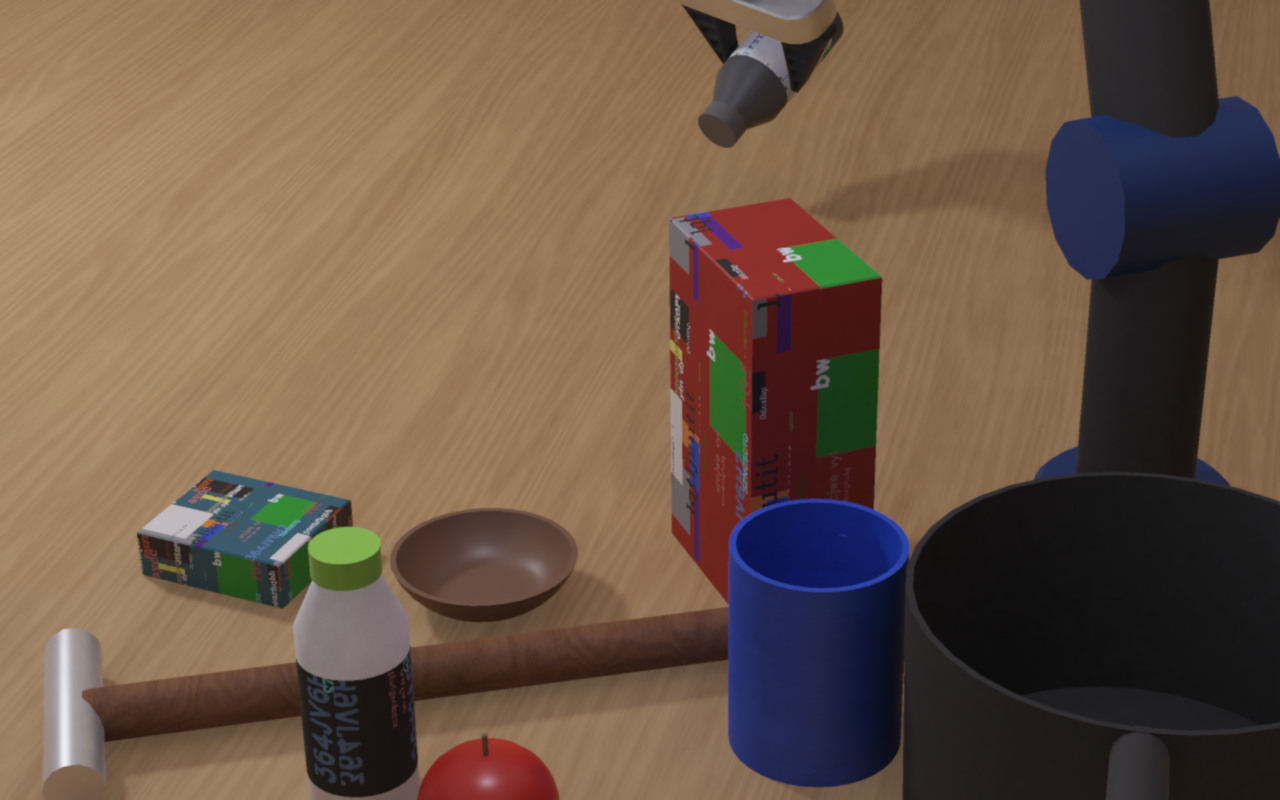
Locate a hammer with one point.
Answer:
(275,688)

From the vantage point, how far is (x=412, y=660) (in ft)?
3.61

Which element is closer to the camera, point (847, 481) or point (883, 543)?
point (883, 543)

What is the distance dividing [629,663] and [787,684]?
112 mm

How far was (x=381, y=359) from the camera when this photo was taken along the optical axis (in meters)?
1.43

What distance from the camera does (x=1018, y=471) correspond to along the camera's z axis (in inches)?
51.16

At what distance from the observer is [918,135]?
5.720 ft

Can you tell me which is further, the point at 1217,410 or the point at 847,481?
the point at 1217,410

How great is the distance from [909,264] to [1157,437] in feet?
1.30

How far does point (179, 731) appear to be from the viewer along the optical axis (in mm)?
1088

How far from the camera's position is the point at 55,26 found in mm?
1989

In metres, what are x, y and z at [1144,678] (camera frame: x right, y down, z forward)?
(0.233, 0.129, 1.105)

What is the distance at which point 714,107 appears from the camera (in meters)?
1.58

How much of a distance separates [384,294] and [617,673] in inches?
18.13

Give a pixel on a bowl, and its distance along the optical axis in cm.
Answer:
[484,563], 121.4 cm

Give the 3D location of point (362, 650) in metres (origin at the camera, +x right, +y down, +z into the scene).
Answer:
(-0.115, 0.104, 0.992)

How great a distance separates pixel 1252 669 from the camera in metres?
1.07

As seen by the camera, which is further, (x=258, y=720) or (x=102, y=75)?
(x=102, y=75)

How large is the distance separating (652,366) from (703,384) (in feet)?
0.85
